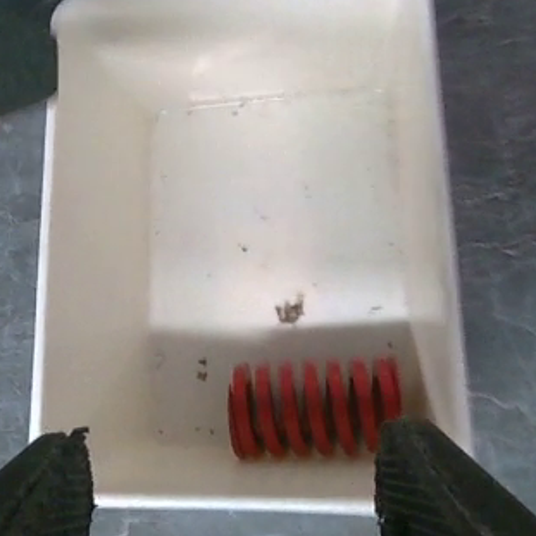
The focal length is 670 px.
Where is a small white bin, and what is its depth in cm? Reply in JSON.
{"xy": [247, 147], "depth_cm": 24.8}
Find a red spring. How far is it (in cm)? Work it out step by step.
Position in the image: (340, 409)
Endpoints: (230, 413), (400, 405)
Span in pixels = sqrt((400 - 230)^2 + (413 - 405)^2) = 170 px
True span: about 5.0 cm
Depth = focal length * true span / span in pixels = 670 * 5.0 / 170 = 19.7 cm
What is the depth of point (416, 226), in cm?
20.6
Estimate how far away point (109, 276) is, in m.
0.217
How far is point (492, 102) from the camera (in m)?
0.235
